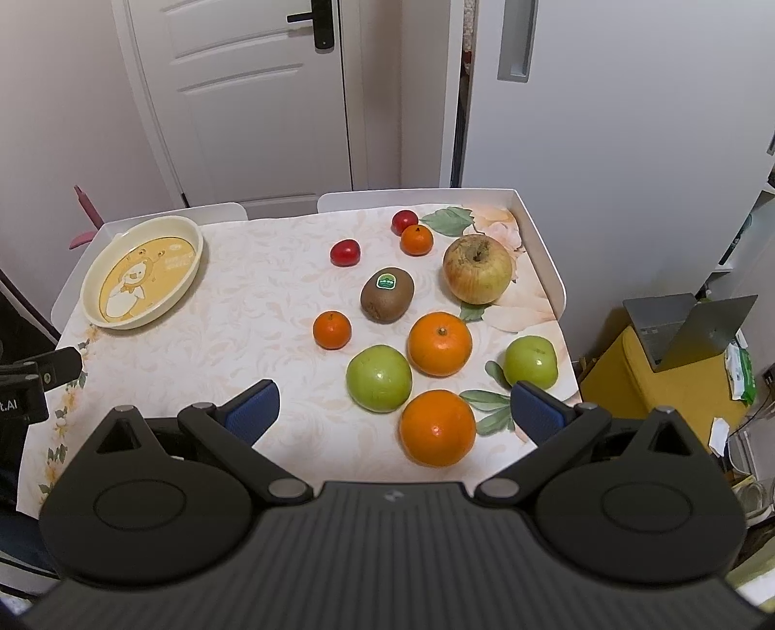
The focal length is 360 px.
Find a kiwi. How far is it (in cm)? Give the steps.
Pixel: (386, 294)
Opposite edges: (375, 322), (398, 268)
Apparent size = √((398 − 375)² + (322 − 268)²) = 59 px
Actual size ≈ 6.0 cm
Depth = focal length × actual size / apparent size = 360 × 6.0 / 59 = 36.6 cm
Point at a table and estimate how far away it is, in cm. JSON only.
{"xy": [252, 301], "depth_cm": 39.1}
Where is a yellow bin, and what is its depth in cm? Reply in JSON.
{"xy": [644, 382], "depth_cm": 66.3}
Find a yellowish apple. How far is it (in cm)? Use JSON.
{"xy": [477, 269], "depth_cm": 34.6}
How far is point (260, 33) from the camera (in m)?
0.913
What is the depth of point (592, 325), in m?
0.920
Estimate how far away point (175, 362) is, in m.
0.336
